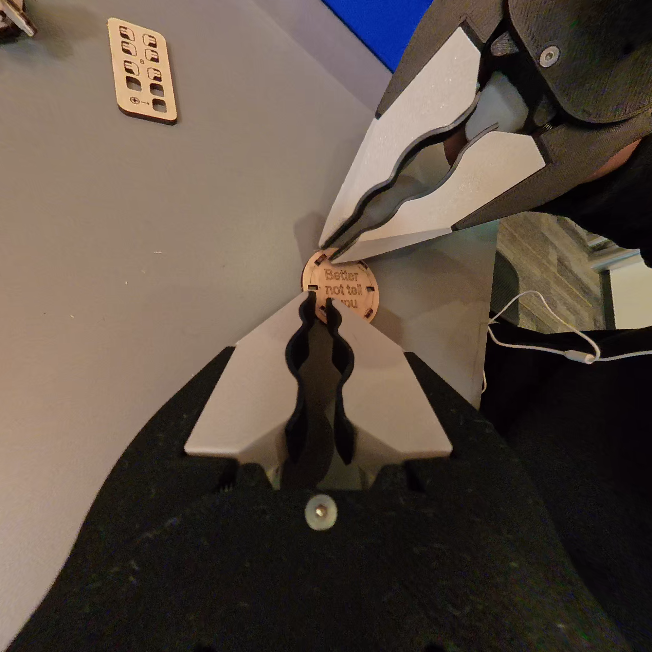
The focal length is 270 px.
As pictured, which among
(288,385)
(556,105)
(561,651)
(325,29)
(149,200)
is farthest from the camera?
(325,29)

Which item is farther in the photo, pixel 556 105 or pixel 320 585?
pixel 556 105

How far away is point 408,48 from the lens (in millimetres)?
111

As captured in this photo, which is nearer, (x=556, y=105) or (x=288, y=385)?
(x=288, y=385)

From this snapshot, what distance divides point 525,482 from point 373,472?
3.4 centimetres

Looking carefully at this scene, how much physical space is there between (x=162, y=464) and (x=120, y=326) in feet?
0.249

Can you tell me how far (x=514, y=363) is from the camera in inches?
8.43

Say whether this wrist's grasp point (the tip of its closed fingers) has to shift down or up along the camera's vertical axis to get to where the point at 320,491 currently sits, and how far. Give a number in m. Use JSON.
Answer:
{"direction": "down", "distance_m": 0.047}

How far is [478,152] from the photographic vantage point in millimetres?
116

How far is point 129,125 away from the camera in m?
0.132

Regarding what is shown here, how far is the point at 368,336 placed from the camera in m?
0.103

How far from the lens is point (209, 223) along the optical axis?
5.48 inches

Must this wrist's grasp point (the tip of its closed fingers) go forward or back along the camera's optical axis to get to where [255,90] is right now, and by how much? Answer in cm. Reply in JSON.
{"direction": "forward", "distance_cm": 2.0}

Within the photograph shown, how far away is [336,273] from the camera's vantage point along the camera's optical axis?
0.545 ft

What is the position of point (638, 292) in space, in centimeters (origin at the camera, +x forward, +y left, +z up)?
(213.7, -244.2, 25.9)

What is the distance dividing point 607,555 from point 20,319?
0.269 meters

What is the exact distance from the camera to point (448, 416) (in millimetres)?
73

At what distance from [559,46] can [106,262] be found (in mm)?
190

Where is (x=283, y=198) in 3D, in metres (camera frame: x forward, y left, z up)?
(0.164, 0.026, 0.077)

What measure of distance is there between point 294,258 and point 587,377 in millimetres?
200

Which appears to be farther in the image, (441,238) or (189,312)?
(441,238)

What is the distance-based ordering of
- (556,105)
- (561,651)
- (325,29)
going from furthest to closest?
(325,29), (556,105), (561,651)

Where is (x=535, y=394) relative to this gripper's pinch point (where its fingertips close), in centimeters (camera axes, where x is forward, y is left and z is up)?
(3.4, -14.3, -6.1)

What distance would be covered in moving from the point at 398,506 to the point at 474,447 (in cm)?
2.7

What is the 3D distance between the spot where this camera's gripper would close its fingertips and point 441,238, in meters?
0.137

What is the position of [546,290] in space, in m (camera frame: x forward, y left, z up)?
(1.890, -1.526, 0.245)

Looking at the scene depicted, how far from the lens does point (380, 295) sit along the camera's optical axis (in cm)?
18.3
